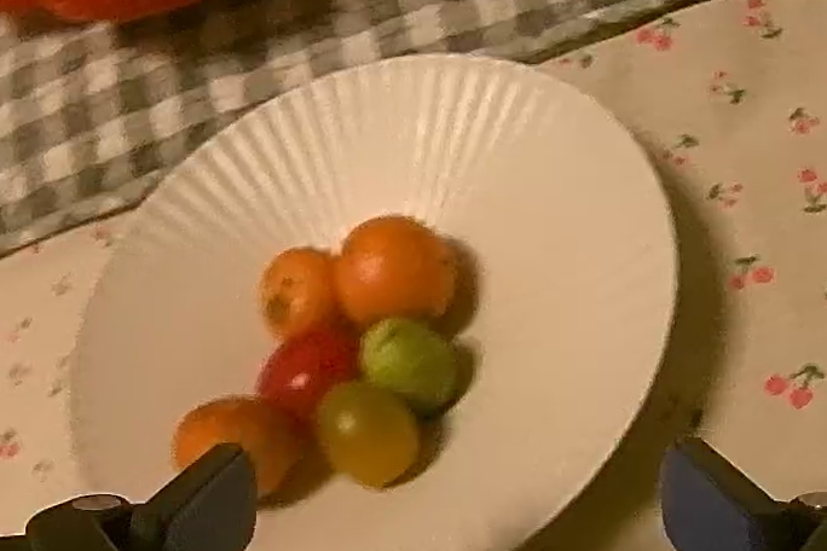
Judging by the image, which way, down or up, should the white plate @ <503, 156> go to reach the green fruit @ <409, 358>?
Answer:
down
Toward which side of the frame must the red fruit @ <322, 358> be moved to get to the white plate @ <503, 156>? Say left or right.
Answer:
right
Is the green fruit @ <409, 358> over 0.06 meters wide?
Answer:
No.
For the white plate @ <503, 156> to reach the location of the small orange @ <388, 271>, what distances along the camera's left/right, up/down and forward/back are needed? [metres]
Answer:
left: 0.039; down: 0.040; back: 0.029
